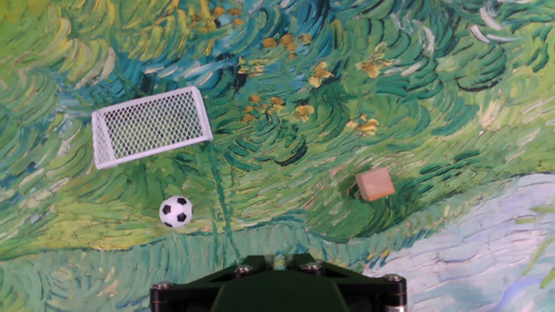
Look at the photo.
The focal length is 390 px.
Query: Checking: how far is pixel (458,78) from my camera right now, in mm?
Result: 471 mm from the camera.
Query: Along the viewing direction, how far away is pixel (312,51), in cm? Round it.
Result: About 46 cm from the camera.
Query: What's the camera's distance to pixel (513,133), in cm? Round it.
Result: Depth: 48 cm.
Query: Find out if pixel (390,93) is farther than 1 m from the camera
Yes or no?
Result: no
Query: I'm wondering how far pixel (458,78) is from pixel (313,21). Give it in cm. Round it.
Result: Straight line: 19 cm.
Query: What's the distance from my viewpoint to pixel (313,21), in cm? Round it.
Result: 46 cm or so.
